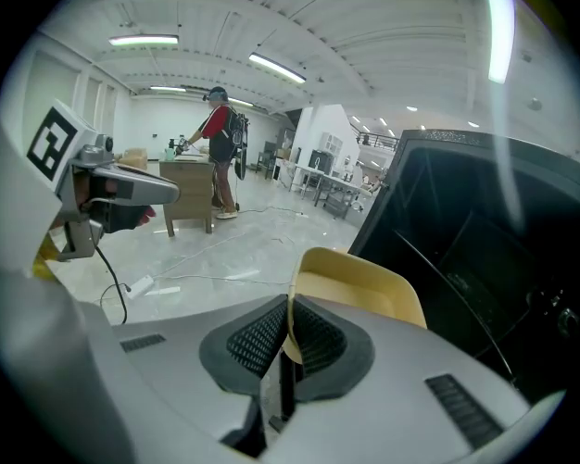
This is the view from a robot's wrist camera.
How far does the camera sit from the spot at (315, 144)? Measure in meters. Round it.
3.6
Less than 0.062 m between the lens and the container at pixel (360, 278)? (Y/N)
N
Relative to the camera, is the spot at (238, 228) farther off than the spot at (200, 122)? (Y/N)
N
